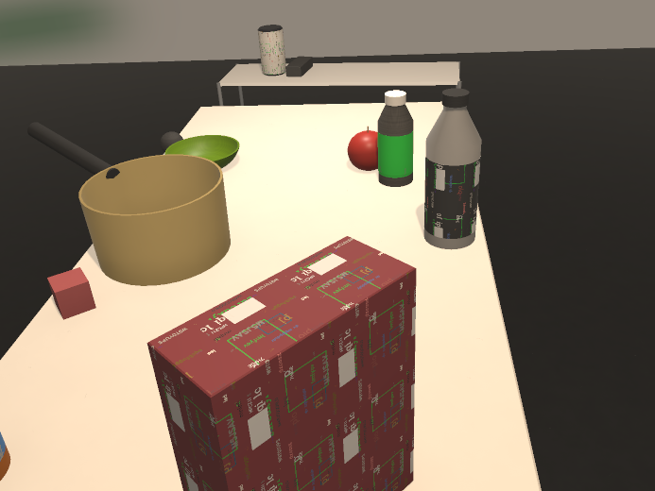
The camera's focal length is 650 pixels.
[request] Find the depth of the box located at (297, 389). In inches, please. A rough figure will do. Number only.
[reply] 14
[request] distance camera the bowl located at (207, 148)
In inches, please. A rough figure will do. Number only.
[reply] 43
[request] I'd like to know which is nearer the camera: the bottle located at (395, 142) or the pot located at (150, 235).
[reply] pot
[request] how far past the spot at (228, 144) is the spot at (43, 288), depth-wise
In inches, please. A rough figure will do. Number only.
[reply] 54
[request] Which of the spot at (464, 442) and the spot at (406, 402) is the camera farther from?
[reply] spot at (464, 442)
[request] Of the spot at (0, 296) and the spot at (412, 444), which one is farther from the camera?
[reply] spot at (0, 296)
[request] The spot at (385, 387) — depth in inches? A rough figure will do. Number only.
[reply] 17
